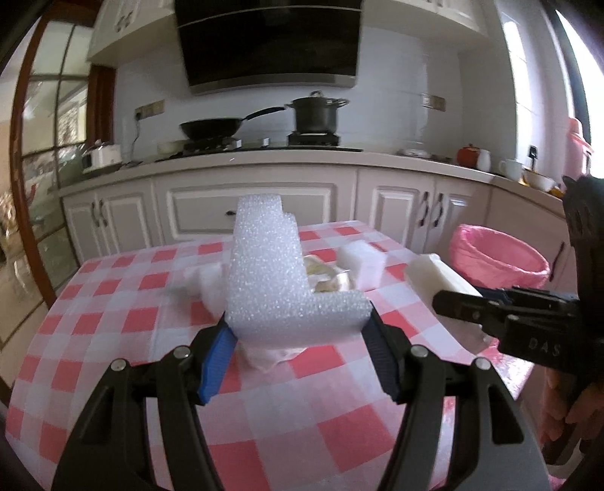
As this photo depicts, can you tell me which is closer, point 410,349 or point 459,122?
point 410,349

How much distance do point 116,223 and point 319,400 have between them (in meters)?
1.07

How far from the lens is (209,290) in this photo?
27.5 centimetres

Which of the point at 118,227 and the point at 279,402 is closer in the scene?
the point at 279,402

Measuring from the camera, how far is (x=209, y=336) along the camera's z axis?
0.09 m

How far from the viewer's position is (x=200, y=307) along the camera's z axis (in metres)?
0.31

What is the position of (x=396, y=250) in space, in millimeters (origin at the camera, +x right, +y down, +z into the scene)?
(218, 4, 497)

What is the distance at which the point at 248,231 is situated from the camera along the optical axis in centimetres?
11.6

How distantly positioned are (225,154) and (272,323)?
69.8 cm

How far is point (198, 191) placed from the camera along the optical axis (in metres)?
0.74

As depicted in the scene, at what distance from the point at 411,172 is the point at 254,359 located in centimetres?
73.1

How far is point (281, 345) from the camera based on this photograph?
0.340 feet

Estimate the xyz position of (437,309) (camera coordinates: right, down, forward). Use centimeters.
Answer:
(9.9, 4.4, 14.3)

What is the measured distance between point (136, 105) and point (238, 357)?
1.69m

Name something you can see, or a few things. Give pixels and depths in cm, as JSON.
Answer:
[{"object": "red-checked table", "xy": [125, 302], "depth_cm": 30.4}, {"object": "crumpled tissue", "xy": [272, 357], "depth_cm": 20.1}, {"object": "wok", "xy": [211, 128], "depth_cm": 82.7}, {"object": "white L-shaped foam block", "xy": [272, 280], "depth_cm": 9.8}, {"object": "pot", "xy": [315, 113], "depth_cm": 81.6}, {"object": "packet", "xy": [438, 276], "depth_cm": 15.1}]

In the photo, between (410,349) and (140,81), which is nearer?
(410,349)

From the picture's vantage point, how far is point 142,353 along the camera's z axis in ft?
0.72

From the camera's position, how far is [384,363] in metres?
0.08
